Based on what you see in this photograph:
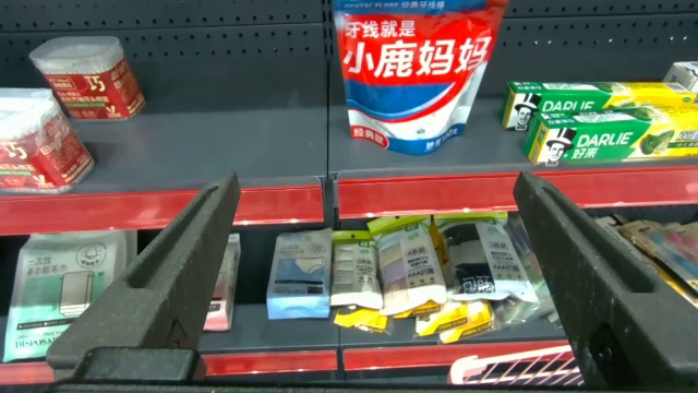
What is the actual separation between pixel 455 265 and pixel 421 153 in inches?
14.90

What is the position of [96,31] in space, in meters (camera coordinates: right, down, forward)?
(-0.381, -0.251, 0.538)

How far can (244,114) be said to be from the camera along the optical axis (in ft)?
1.502

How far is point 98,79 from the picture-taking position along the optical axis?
40.8cm

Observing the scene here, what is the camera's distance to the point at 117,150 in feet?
1.327

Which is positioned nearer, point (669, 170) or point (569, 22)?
point (669, 170)

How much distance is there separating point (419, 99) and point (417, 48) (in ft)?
0.153

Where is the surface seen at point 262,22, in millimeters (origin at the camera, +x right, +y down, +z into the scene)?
(-130, -264, 539)

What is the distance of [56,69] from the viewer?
0.401 metres

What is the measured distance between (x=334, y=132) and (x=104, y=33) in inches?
16.26

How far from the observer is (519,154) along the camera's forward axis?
38.0 centimetres

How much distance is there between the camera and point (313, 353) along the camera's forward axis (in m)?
0.669

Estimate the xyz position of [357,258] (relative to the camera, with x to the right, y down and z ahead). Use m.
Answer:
(0.019, 0.129, 0.756)

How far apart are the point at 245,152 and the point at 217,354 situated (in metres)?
0.456

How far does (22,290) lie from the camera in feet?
2.201

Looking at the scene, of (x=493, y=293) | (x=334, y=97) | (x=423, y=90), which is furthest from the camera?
(x=493, y=293)

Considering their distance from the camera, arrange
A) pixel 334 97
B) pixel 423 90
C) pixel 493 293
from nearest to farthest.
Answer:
pixel 423 90, pixel 334 97, pixel 493 293

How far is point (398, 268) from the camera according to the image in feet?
2.350

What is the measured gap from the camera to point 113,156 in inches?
15.59

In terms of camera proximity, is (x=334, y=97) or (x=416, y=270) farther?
(x=416, y=270)

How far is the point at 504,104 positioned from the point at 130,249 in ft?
2.386

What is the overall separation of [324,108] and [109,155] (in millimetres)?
255

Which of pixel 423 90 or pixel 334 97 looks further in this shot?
pixel 334 97
